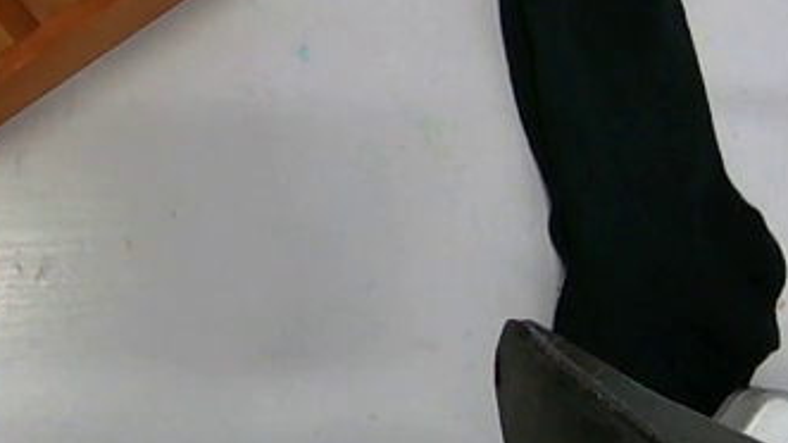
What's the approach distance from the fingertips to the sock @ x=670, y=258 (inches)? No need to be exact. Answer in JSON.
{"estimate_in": 6}
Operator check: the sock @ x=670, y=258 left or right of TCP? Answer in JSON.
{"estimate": "right"}
